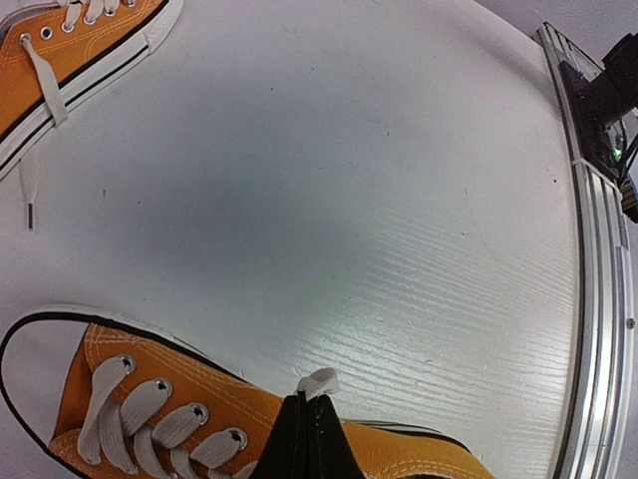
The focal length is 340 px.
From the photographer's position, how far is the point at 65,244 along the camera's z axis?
6.29 inches

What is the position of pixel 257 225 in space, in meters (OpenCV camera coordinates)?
(-0.030, -0.005, 0.192)

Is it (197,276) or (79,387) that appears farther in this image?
(197,276)

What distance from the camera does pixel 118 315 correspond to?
0.155 metres

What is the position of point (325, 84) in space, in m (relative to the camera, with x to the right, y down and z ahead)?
(0.011, -0.114, 0.243)

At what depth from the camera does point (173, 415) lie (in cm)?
10.2

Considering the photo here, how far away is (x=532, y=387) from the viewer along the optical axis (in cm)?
19.7

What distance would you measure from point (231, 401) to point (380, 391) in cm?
9.4

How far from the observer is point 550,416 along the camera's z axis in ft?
0.631

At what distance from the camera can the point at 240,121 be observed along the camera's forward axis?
0.214 m

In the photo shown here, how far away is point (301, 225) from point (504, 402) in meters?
0.185

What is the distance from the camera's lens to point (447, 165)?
0.244m

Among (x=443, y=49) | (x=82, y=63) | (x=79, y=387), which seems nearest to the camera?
(x=79, y=387)

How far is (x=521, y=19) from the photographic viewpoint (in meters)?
0.397

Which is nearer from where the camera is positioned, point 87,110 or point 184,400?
point 184,400

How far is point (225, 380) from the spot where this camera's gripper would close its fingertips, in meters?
0.046

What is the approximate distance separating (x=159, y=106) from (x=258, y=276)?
134 mm

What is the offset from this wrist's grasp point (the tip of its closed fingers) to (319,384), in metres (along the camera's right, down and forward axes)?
(0.002, -0.006, 0.003)

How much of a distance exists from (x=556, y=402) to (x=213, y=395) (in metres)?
0.257

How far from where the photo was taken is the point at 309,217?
201mm

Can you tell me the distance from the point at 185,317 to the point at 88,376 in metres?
0.065

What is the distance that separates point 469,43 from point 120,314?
427 mm

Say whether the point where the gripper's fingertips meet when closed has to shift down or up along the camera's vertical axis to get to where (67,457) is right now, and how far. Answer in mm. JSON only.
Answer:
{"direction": "down", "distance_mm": 43}

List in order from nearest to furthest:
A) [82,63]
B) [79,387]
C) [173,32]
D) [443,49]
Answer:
[79,387] < [82,63] < [173,32] < [443,49]

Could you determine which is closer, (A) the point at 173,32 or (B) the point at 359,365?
(B) the point at 359,365

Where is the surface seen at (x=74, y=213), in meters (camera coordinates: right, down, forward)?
(-0.139, -0.012, 0.167)

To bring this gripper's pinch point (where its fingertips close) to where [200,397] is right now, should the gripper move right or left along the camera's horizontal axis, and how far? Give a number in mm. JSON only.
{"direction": "left", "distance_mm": 42}
